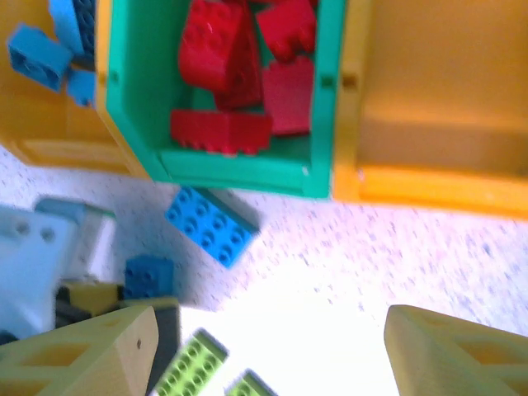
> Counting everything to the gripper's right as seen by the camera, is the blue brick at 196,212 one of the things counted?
no
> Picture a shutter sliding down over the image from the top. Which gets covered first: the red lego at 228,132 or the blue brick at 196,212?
the red lego
